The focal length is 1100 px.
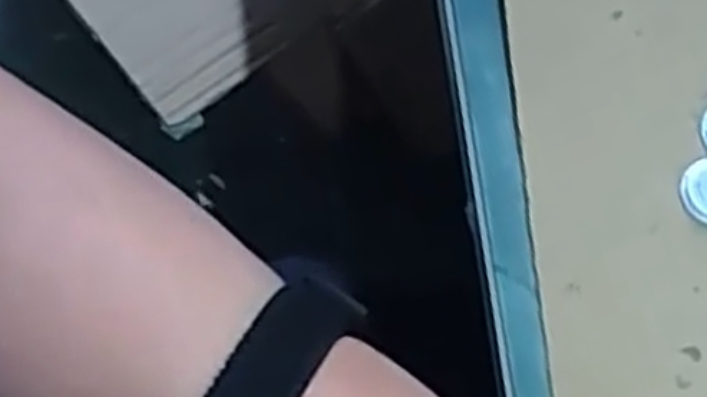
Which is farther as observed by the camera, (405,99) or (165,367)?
(405,99)

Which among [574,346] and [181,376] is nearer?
[181,376]

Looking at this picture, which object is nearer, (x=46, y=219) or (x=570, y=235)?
(x=46, y=219)

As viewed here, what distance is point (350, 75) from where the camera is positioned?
2.994 ft

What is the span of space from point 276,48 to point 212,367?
607 millimetres

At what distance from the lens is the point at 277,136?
959 millimetres

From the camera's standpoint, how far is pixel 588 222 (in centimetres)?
36.1

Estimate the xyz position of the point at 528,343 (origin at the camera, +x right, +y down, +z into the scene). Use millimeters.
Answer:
(56, 46, 349)

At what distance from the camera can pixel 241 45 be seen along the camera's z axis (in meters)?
0.86

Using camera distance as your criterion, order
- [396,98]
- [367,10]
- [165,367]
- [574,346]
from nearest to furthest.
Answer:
1. [165,367]
2. [574,346]
3. [367,10]
4. [396,98]

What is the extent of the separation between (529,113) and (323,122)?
0.59 m

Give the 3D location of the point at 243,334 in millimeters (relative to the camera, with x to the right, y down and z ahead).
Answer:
(-28, 35, 287)

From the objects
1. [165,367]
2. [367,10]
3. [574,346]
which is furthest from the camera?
[367,10]

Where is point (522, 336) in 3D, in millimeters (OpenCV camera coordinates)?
(54, 44, 349)

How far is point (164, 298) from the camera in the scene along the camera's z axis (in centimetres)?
28.2

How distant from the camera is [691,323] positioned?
13.75 inches

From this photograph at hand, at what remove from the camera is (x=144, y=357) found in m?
0.28

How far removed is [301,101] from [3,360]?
652 mm

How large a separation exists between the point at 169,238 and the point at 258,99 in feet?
2.08

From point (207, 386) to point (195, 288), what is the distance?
25 millimetres

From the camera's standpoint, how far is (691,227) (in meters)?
0.36

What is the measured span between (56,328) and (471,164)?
0.15 meters

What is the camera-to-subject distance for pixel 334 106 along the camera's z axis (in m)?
0.94
